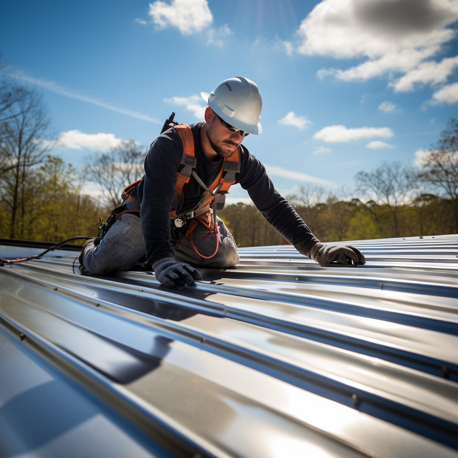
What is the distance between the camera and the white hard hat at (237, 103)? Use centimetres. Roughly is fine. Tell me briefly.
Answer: The distance between the lens and the white hard hat at (237, 103) is 200 cm.
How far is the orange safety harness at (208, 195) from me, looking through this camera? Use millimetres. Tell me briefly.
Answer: From the viewpoint of this photo, the orange safety harness at (208, 195) is 2149 mm away.
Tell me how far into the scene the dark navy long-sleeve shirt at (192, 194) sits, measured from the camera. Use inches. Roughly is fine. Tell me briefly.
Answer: From the lens, the dark navy long-sleeve shirt at (192, 194) is about 84 in away.
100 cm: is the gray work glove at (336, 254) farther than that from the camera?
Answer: Yes
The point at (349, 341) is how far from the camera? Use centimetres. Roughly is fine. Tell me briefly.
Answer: The point at (349, 341) is at a depth of 123 cm.
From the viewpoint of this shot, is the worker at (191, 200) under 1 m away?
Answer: No
